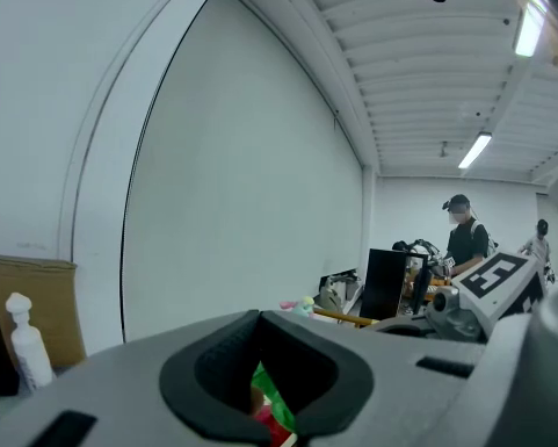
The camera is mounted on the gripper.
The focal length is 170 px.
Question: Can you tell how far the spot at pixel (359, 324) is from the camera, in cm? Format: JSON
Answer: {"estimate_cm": 62.8}

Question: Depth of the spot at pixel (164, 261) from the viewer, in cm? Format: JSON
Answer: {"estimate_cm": 52.3}

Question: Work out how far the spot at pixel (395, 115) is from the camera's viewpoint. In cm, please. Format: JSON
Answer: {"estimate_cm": 226.1}

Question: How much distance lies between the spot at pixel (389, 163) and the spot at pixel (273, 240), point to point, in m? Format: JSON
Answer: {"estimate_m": 4.202}

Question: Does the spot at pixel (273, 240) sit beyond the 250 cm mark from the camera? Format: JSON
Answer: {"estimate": false}

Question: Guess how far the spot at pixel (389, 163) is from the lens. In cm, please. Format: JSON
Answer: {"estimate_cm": 383.3}

